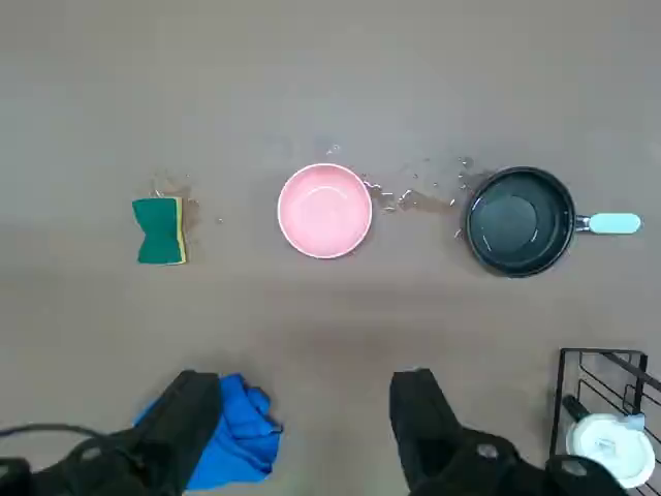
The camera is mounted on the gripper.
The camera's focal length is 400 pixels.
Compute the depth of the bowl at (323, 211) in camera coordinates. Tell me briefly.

Depth: 61.0 centimetres.

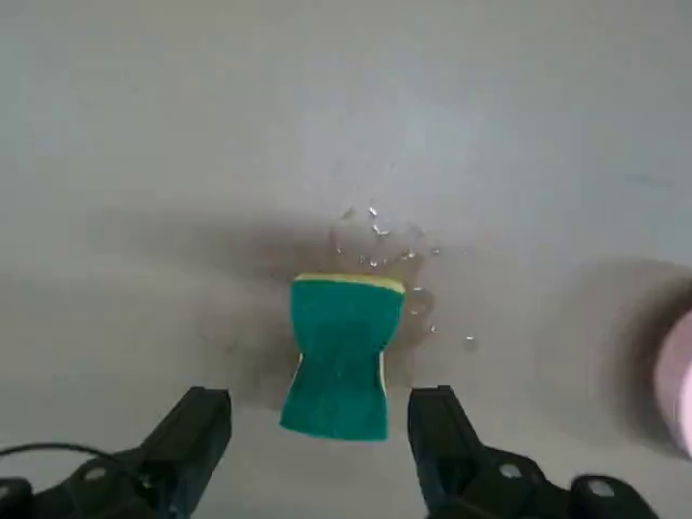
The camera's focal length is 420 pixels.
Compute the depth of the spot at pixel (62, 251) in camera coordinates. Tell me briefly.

Depth: 27.6 centimetres.

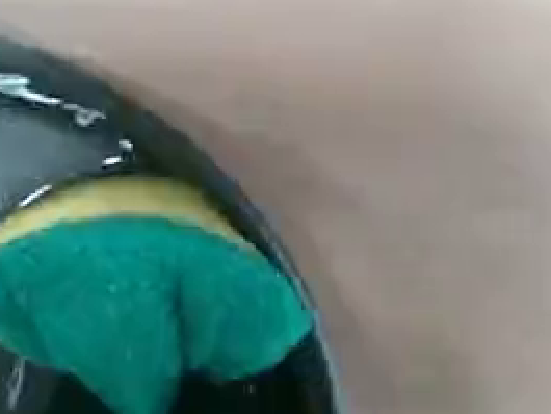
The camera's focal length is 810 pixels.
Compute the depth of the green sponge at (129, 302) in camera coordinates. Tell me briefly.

Depth: 13.2 centimetres.

